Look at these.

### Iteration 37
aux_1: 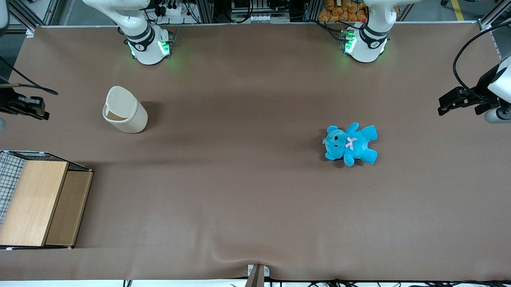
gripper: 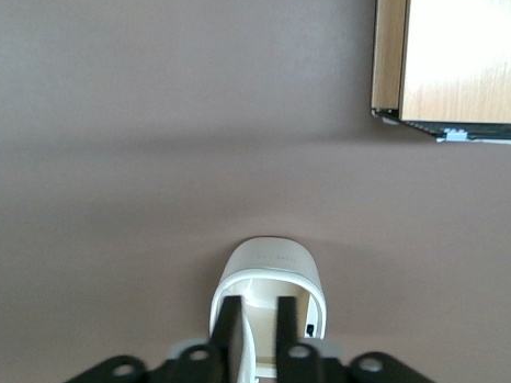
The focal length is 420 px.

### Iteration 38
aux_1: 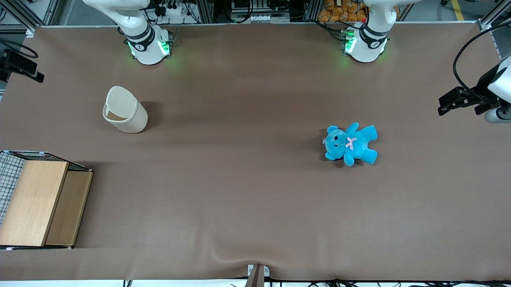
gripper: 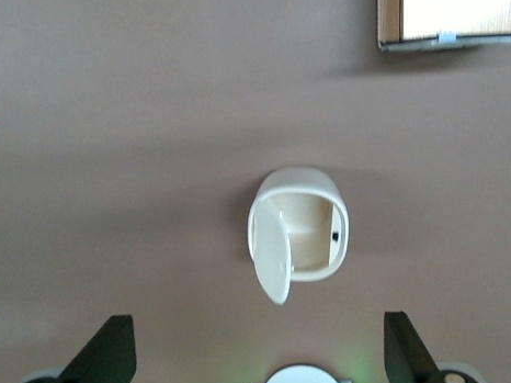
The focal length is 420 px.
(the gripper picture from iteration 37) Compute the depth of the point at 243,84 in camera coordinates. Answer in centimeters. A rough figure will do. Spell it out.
Fifty-six centimetres
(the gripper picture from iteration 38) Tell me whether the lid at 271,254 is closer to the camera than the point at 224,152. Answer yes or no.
Yes
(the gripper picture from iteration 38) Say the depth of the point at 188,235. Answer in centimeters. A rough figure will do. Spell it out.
Seventy-three centimetres
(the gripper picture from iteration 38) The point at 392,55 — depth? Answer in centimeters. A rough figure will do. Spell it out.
Sixty-one centimetres
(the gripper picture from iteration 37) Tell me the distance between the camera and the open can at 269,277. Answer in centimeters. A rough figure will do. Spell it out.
Forty-eight centimetres
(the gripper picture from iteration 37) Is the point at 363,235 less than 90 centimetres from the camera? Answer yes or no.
Yes
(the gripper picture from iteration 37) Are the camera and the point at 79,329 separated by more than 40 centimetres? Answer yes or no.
Yes
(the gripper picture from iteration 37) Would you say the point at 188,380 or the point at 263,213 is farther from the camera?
The point at 263,213
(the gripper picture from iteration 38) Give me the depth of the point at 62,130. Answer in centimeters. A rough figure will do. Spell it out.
Sixty-nine centimetres
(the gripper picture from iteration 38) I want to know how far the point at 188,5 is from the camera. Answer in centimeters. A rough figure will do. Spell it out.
Sixty-two centimetres
